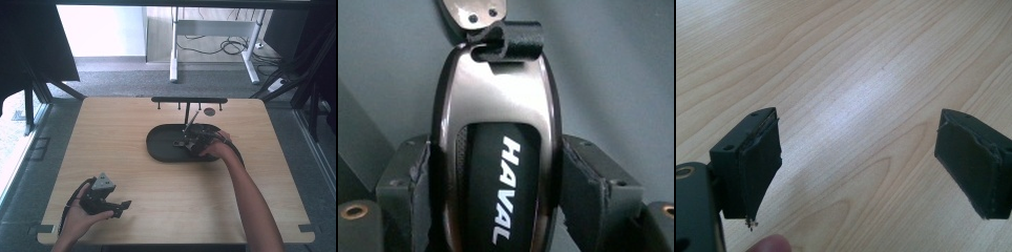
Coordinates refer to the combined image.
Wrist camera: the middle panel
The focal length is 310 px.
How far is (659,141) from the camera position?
0.416 ft

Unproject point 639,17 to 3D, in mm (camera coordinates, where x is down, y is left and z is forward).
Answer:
(-41, -50, 124)

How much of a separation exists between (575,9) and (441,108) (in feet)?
0.232

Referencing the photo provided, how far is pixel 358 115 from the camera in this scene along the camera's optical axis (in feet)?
0.347

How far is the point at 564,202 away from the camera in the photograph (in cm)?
8.6

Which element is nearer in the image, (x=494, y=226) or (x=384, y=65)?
(x=494, y=226)

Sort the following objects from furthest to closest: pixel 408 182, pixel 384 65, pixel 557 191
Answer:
pixel 384 65 > pixel 557 191 > pixel 408 182

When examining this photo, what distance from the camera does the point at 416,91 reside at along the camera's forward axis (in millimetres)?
110

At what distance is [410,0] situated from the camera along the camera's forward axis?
109 millimetres

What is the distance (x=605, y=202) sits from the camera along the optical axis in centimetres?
6.8

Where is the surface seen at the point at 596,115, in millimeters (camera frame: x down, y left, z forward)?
(-4, -34, 122)

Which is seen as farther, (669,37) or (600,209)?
(669,37)

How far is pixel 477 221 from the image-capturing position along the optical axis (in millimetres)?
82

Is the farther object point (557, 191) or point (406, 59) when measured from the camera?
point (406, 59)

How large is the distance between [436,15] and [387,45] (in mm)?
21

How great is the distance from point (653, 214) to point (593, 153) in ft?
0.072

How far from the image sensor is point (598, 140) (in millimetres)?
123

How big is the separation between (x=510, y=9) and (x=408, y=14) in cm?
3.8

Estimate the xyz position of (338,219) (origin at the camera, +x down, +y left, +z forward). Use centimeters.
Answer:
(1.9, 3.4, 5.8)

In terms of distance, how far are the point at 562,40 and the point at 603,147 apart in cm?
4.4

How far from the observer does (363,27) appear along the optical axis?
0.106 metres

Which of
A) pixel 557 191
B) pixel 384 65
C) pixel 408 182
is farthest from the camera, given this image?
pixel 384 65
